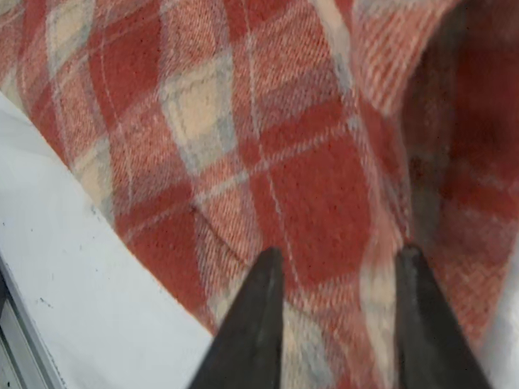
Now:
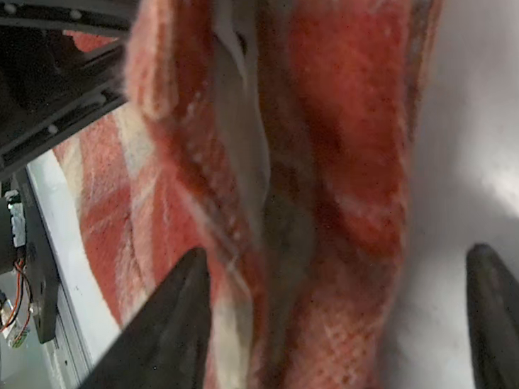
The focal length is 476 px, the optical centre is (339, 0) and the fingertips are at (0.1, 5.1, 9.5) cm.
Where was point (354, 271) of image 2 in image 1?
[485, 232]
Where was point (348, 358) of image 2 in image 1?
[487, 294]
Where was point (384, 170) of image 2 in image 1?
out of view
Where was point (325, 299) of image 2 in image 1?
[456, 255]
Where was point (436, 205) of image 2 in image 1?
out of view
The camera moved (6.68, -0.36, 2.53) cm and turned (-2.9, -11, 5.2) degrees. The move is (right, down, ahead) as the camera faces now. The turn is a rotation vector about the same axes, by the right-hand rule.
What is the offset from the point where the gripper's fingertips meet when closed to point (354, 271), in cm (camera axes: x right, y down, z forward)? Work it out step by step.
Match in image 1: (485, 232)
Lens distortion: small
Corrected for the turn = (485, 232) rotated by (2.9, 11, -5.2) degrees = (609, 202)
Parallax in x = 609 - 354 = 255 px
Pixels from centre = 609 - 339 = 270 px
Depth = (focal length * move right - pixels from centre * move ahead) / parallax = (476 * 6.68 - 270 * 2.53) / 255 = (3179.68 - 683.1) / 255 = 2496.58 / 255 = 9.8 cm
Right of the camera ~ 0.3 cm
Down from the camera ~ 5.2 cm
From the fingertips = (right, down, depth) - fingertips = (0.3, 5.2, 9.8) - (0.1, 5.1, 9.5) = (0.2, 0.1, 0.3) cm
If I closed now, would that point be between the fingertips? yes
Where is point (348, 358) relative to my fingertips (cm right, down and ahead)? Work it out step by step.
Match in image 1: (487, 294)
Lens distortion: small
Corrected for the turn = (487, 294) rotated by (2.9, 11, -5.2) degrees = (616, 266)
Parallax in x = 616 - 348 = 268 px
Pixels from centre = 616 - 339 = 277 px
Depth = (focal length * move right - pixels from centre * move ahead) / parallax = (476 * 6.68 - 277 * 2.53) / 268 = (3179.68 - 700.81) / 268 = 2478.87 / 268 = 9.2 cm
Right of the camera ~ 0.2 cm
Down from the camera ~ 6.5 cm
From the fingertips = (right, down, depth) - fingertips = (0.2, 6.5, 9.2) - (0.1, 5.1, 9.5) = (0.1, 1.4, -0.3) cm
If I closed now, would that point be between the fingertips? maybe
